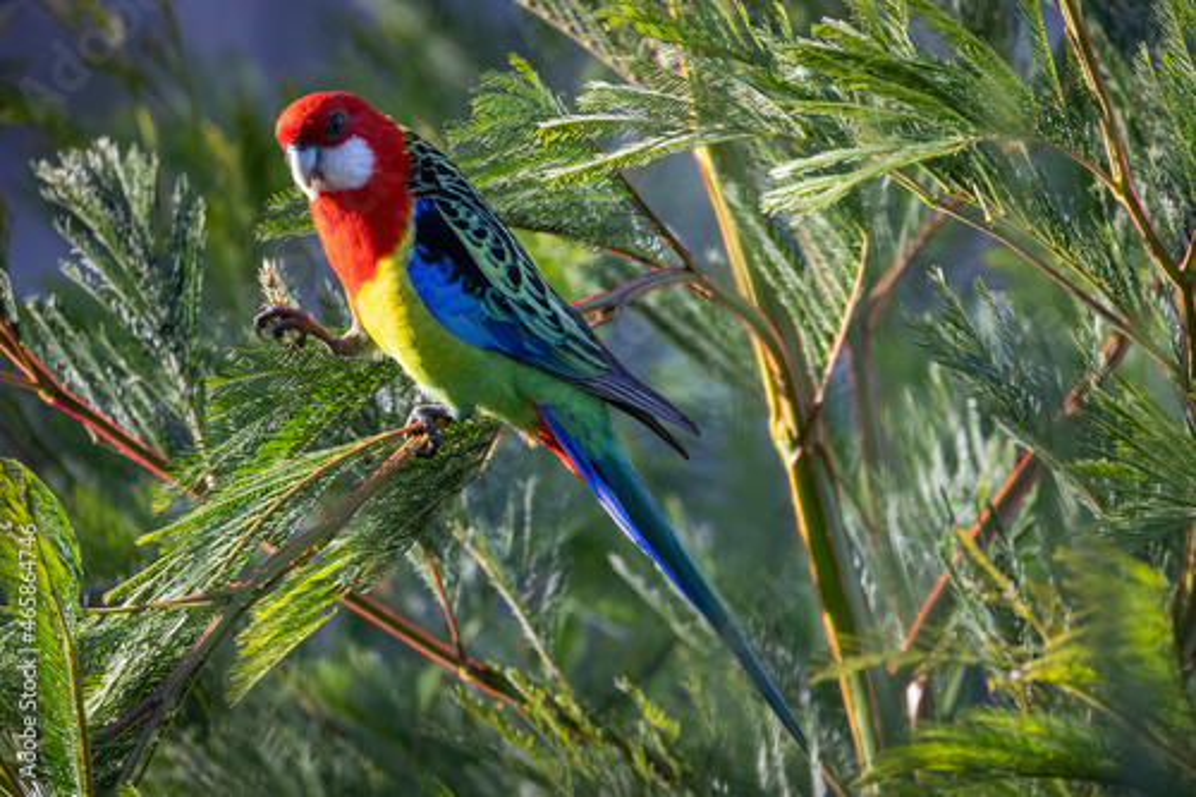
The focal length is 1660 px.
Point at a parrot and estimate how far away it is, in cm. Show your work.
Location: (479, 326)
Edge pixels: (288, 111), (804, 747)
Apparent span = √((804 − 288)² + (747 − 111)²) = 819 px
Real span ≈ 28.5 cm
Distance = focal length × real span ÷ apparent span = 1660 × 28.5 ÷ 819 = 57.8 cm
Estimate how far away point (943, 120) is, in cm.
45.6
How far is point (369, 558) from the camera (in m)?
0.517
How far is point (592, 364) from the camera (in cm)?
56.5
